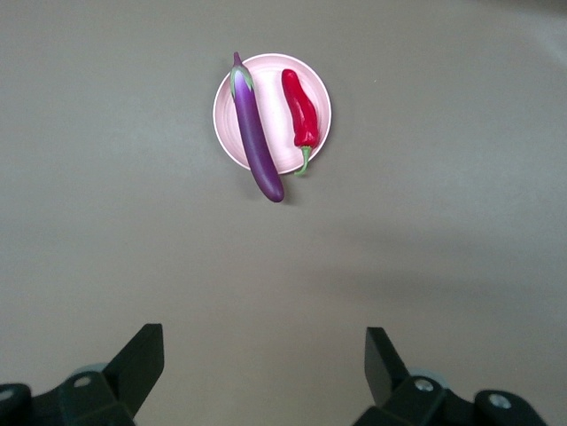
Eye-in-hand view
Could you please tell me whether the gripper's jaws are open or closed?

They are open.

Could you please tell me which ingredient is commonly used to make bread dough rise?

Yeast.

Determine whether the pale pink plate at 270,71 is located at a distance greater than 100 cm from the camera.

No.

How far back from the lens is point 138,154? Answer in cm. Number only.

61.3

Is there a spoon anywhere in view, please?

No, there isn't.

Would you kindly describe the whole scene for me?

A round, pale pink plate sits on a plain grey surface, holding a purple eggplant and a red chili pepper with a green stem. The eggplant extends past the plate's edge. Two black gripper fingers are visible at the bottom of the view.

